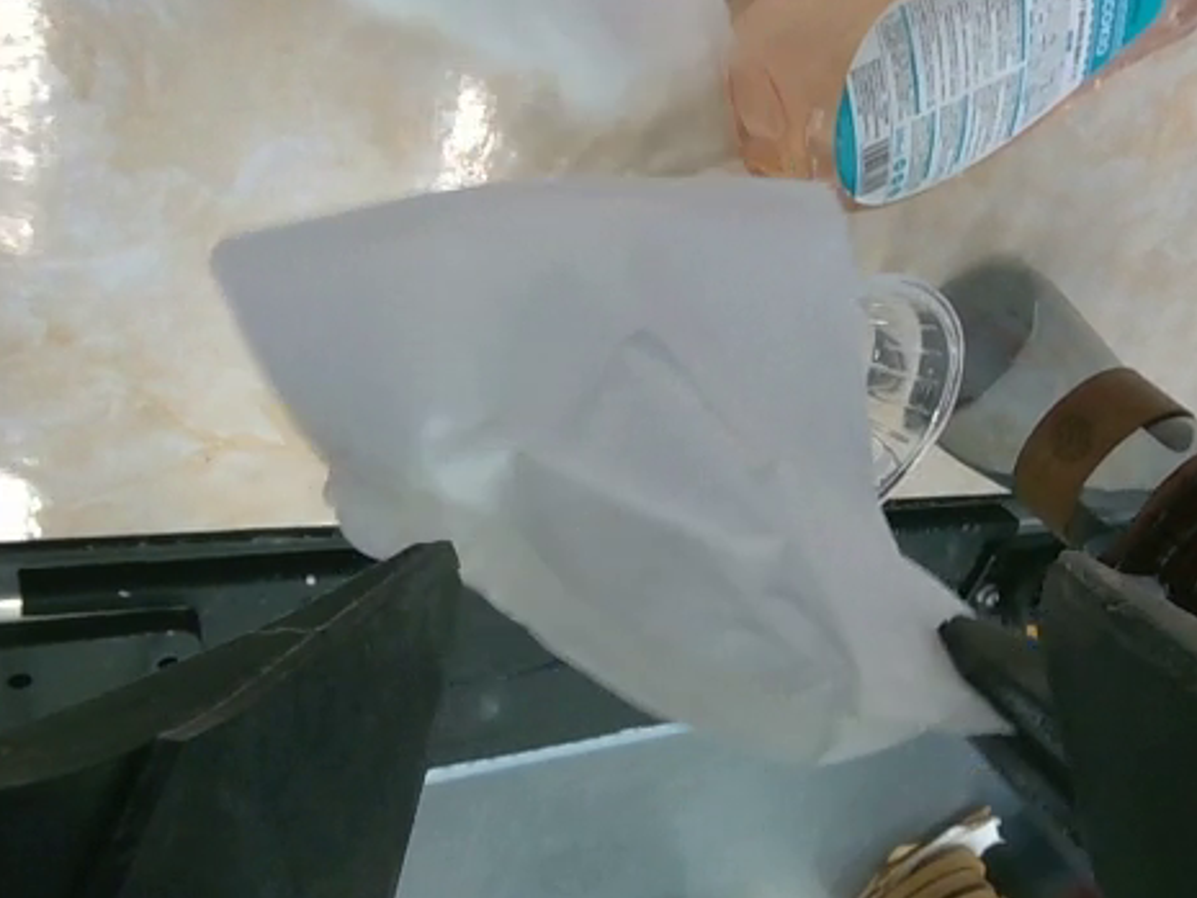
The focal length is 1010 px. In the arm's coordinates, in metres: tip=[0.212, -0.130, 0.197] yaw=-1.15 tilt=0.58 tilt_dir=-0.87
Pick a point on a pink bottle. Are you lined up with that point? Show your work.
Pink bottle: pixel (956, 73)
Spot straight below the gripper: (742, 576)
Error right in the picture ≈ 0.153 m
Error up in the picture ≈ 0.002 m
Picture right, in the arm's axes = (cos(yaw), sin(yaw)) = (cos(-1.15), sin(-1.15)) = (0.408, -0.913)
Picture up, in the arm's axes = (-sin(yaw), cos(yaw)) = (0.913, 0.408)
Move = error right × picture right + error up × picture up = 0.153 × (0.408, -0.913) + 0.002 × (0.913, 0.408) = (0.064, -0.139) m
New position = tip + move = (0.212, -0.130) + (0.064, -0.139) = (0.276, -0.269) m
Length of the move = √(0.064² + (-0.139)²) = 0.153 m
Lined up (within 0.02 m)? 0.153 ≥ 0.02, so no
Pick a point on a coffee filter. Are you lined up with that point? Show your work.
Coffee filter: pixel (647, 472)
Spot straight below the gripper: (742, 576)
Error right in the picture ≈ -0.009 m
Error up in the picture ≈ 0.018 m
Picture right, in the arm's axes = (cos(yaw), sin(yaw)) = (cos(-1.15), sin(-1.15)) = (0.408, -0.913)
Picture up, in the arm's axes = (-sin(yaw), cos(yaw)) = (0.913, 0.408)
Move = error right × picture right + error up × picture up = -0.009 × (0.408, -0.913) + 0.018 × (0.913, 0.408) = (0.013, 0.016) m
New position = tip + move = (0.212, -0.130) + (0.013, 0.016) = (0.225, -0.114) m
Length of the move = √(0.013² + 0.016²) = 0.021 m
Lined up (within 0.02 m)? 0.021 ≥ 0.02, so no
